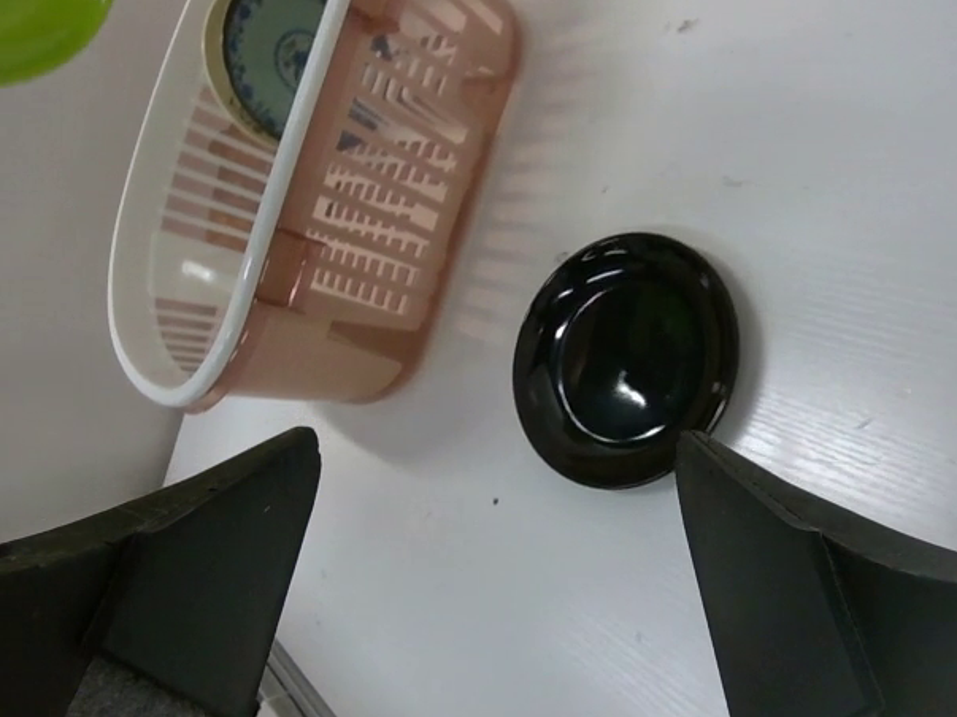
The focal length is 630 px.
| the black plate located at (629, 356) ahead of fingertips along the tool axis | 0.16 m. |
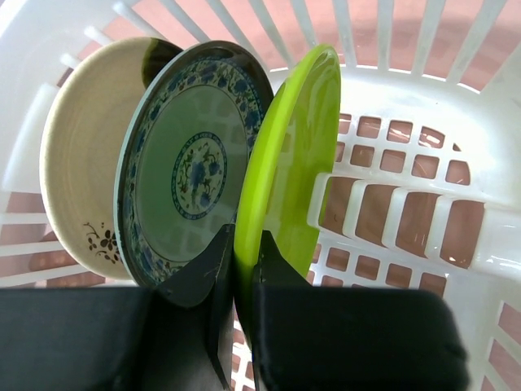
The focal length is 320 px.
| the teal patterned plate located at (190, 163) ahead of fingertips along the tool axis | 0.05 m. |
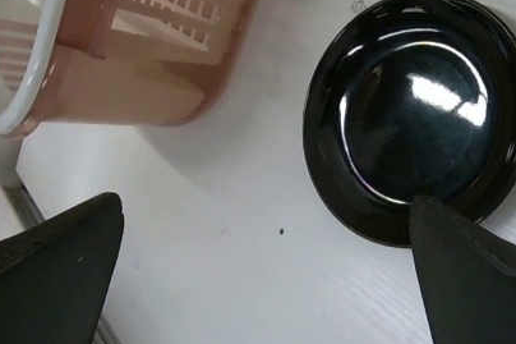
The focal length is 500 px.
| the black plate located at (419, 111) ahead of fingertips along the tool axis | 0.12 m. |
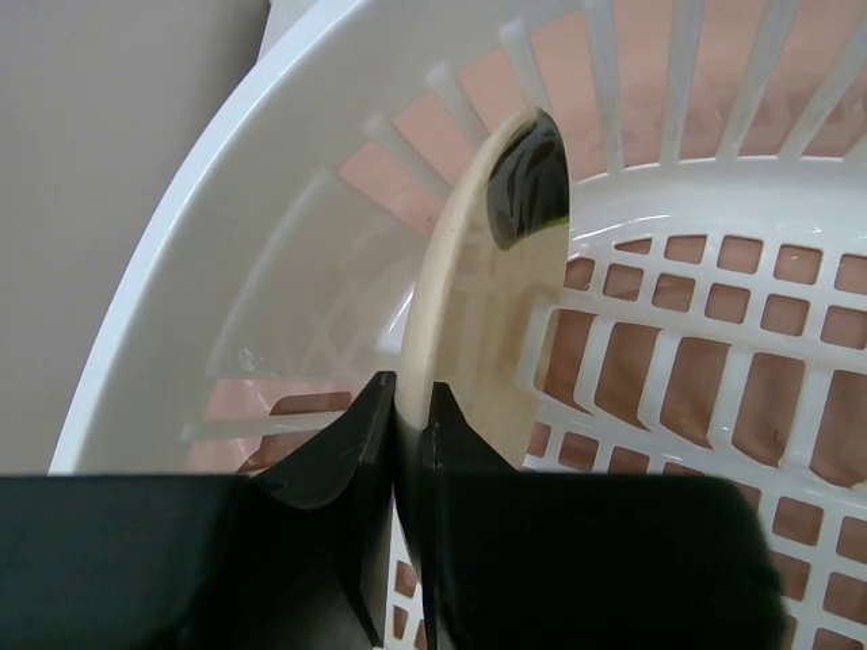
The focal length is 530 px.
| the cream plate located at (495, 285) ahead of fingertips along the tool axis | 0.03 m. |
